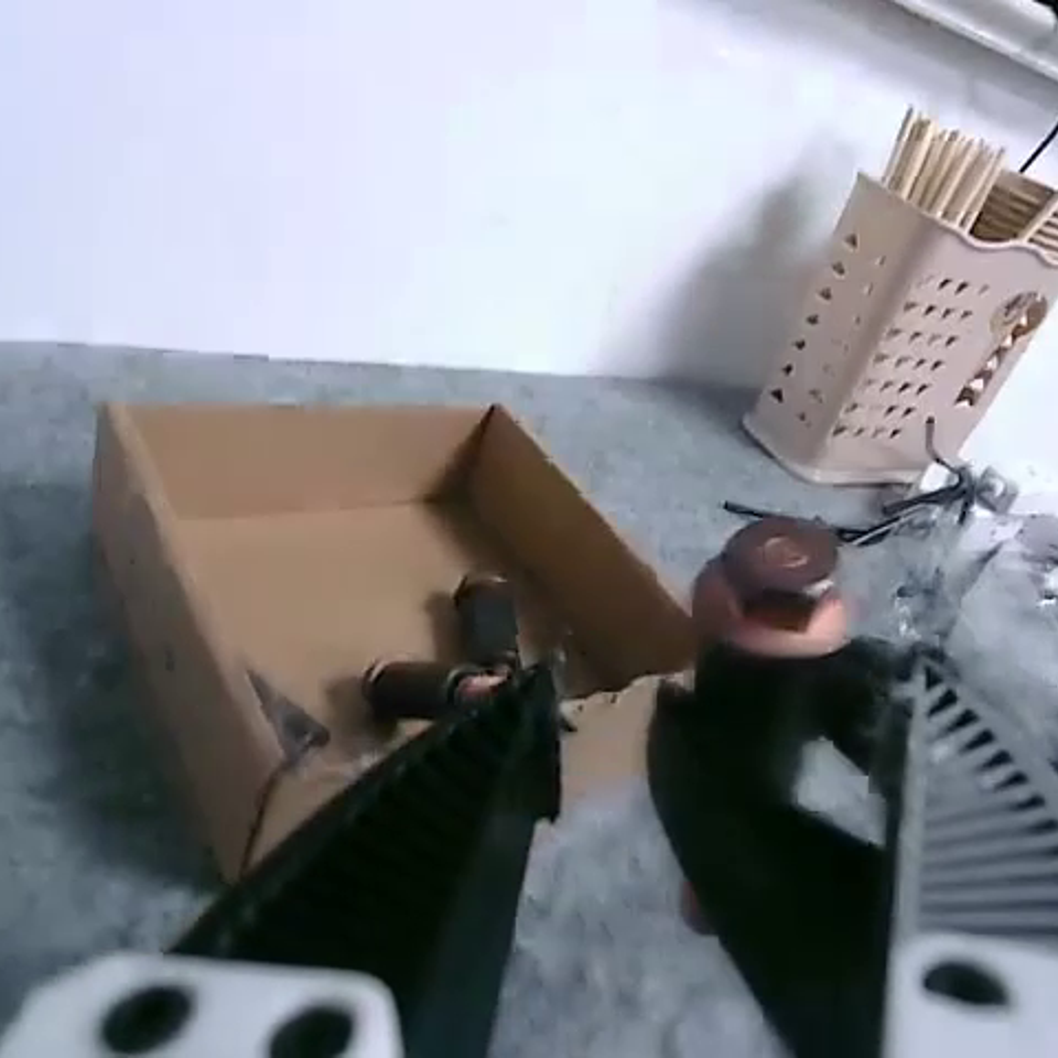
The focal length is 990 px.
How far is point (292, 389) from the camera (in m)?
0.474
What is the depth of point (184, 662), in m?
0.273
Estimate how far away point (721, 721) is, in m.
0.121
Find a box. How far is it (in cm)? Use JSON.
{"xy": [181, 552], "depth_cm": 28.0}
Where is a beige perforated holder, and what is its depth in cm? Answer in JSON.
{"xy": [913, 333], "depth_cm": 56.1}
